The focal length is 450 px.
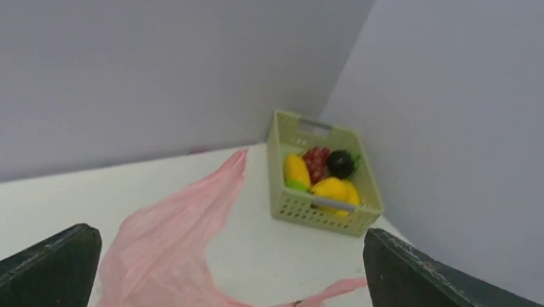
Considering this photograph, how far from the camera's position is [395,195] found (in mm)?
1017

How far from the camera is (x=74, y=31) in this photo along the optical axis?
0.652 metres

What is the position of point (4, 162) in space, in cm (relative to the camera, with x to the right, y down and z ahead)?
(-43.5, 1.4, 70.7)

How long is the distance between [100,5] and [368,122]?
63.3 centimetres

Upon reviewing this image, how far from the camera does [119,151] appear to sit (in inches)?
33.04

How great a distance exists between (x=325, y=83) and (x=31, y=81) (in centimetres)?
65.0

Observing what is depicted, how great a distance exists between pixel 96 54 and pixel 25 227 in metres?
0.286

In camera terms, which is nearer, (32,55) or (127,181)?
(32,55)

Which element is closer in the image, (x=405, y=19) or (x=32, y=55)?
(x=32, y=55)

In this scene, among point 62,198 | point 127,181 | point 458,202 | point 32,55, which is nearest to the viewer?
point 32,55

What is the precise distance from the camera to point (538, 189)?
80.3cm

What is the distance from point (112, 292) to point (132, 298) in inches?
1.01

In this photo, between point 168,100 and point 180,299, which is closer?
point 180,299

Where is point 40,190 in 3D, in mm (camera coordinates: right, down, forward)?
(-386, 62, 726)

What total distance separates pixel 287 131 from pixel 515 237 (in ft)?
1.682

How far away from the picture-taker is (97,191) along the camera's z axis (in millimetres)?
768

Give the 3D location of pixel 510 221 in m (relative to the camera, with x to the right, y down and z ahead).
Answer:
(0.433, 0.126, 0.842)

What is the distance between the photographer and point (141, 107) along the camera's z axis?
808mm

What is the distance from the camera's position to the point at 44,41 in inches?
24.94

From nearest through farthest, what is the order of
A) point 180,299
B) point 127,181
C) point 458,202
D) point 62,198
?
point 180,299 → point 62,198 → point 127,181 → point 458,202

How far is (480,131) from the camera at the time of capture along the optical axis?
86.9 cm

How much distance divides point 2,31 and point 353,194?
0.688 m

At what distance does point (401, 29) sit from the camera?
973 millimetres
